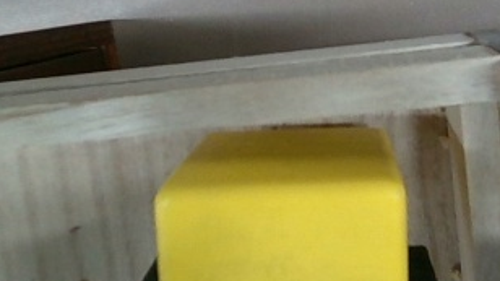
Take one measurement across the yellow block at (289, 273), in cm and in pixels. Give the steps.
Actual size ≈ 5.2 cm
Edge pixels: (158, 278), (408, 269)
Apparent size = sqrt((408 - 158)^2 + (278 - 269)^2) = 250 px
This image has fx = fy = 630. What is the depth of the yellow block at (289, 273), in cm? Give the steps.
Depth = focal length * actual size / apparent size = 630 * 5.2 / 250 = 13.1 cm
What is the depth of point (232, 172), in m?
0.138
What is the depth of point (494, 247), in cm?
16.8
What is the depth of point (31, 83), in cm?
20.3
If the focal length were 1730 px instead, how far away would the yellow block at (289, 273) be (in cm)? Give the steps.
Depth = focal length * actual size / apparent size = 1730 * 5.2 / 250 = 36.0 cm
